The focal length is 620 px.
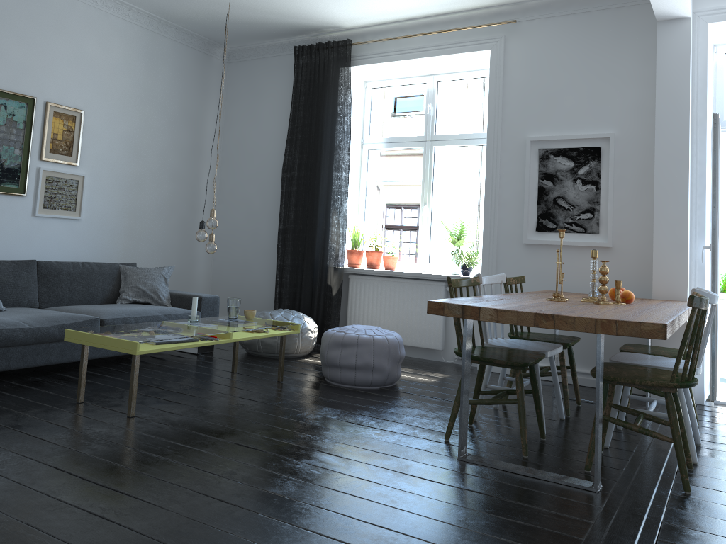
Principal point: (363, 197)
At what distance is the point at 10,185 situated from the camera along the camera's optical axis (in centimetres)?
498

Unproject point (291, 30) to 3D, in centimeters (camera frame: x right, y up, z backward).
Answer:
(-72, 168, -628)

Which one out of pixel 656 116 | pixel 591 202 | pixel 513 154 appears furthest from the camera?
pixel 513 154

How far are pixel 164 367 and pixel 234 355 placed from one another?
53 centimetres

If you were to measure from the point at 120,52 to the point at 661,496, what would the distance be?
17.9ft

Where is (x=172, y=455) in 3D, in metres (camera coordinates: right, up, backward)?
(-0.83, -1.12, -2.71)

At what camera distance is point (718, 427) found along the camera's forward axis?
12.3 feet

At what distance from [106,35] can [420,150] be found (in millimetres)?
3155

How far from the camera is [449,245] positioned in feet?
19.7

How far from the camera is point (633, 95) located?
191 inches

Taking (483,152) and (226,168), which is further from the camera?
(226,168)

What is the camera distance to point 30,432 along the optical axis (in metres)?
2.90

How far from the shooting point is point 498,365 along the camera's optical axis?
3115 millimetres

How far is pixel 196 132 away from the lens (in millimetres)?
6696

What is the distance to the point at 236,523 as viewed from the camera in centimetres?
208

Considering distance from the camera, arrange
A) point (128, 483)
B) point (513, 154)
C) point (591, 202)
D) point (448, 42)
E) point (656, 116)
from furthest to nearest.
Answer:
point (448, 42)
point (513, 154)
point (591, 202)
point (656, 116)
point (128, 483)

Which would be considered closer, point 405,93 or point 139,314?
point 139,314

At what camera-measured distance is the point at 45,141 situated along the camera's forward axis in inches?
205

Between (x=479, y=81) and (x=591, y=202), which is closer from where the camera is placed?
(x=591, y=202)

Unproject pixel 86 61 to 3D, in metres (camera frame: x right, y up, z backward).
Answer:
(-2.46, 1.22, -5.56)

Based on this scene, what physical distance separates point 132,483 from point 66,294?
2.95 m

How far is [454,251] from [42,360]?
332cm

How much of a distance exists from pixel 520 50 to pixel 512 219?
4.75 feet
